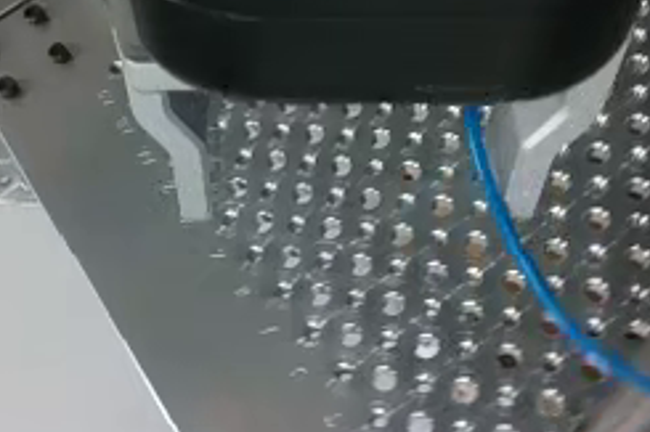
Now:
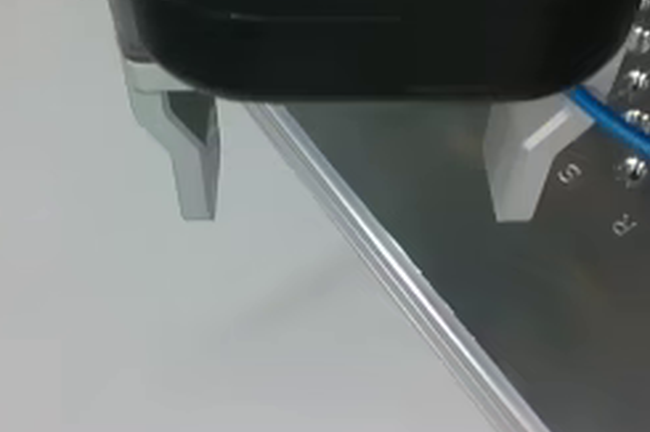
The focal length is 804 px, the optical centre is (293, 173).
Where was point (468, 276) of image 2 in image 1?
out of view
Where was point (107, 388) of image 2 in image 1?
out of view
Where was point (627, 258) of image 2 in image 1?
out of view
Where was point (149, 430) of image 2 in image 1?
out of view
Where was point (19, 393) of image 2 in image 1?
out of view
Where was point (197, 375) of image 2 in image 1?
out of view
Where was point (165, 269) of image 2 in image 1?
out of view
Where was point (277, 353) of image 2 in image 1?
out of view
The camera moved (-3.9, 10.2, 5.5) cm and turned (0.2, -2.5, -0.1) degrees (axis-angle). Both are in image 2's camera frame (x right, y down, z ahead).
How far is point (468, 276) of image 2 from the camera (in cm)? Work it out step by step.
Same point in image 1: out of view, so can't triangulate
Estimated depth: about 21.3 cm
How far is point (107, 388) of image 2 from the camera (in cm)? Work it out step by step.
Same point in image 1: out of view, so can't triangulate
Estimated depth: about 27.2 cm
